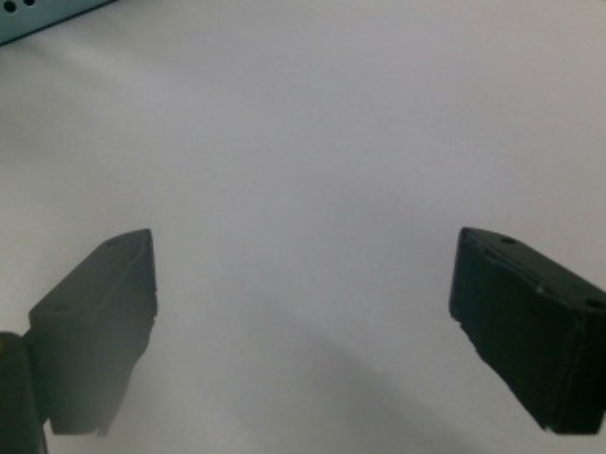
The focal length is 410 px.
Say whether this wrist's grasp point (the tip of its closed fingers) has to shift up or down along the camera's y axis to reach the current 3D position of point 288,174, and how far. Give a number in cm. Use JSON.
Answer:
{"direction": "up", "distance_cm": 3.2}

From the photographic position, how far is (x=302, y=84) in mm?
255

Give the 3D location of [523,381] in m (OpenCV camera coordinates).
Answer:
(0.041, 0.029, 0.080)

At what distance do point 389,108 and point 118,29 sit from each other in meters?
0.225

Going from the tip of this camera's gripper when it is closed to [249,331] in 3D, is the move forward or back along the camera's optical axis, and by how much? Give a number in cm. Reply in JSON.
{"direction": "forward", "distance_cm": 4.1}

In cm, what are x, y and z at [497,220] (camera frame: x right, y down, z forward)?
(8.3, -0.3, 18.6)

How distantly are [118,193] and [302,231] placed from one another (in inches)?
3.75

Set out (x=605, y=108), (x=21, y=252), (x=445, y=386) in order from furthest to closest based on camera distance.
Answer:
(x=605, y=108) → (x=21, y=252) → (x=445, y=386)

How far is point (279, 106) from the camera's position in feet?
0.791

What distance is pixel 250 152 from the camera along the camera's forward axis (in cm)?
21.6

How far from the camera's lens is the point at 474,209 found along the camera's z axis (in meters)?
0.190

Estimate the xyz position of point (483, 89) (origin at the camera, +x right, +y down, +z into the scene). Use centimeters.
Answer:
(10.3, -7.9, 24.5)

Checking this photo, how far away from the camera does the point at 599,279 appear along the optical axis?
0.549 ft

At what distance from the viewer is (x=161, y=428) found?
132 millimetres

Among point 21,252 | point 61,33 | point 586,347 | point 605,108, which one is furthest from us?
point 61,33

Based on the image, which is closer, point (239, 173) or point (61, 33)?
point (239, 173)

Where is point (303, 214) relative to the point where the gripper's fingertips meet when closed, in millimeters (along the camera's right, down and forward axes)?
(1, -12, 76)

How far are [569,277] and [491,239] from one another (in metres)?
0.018

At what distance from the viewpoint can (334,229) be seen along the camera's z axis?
18.3cm

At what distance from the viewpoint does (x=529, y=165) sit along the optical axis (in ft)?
0.676

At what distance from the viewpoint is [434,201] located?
19.3 cm

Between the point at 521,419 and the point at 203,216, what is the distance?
143mm

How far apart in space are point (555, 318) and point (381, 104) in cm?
18.7

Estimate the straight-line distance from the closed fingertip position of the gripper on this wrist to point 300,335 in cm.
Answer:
5.2

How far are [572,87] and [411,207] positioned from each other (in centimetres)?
13.5

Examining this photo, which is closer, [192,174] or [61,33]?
[192,174]

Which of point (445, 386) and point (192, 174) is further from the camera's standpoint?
point (192, 174)
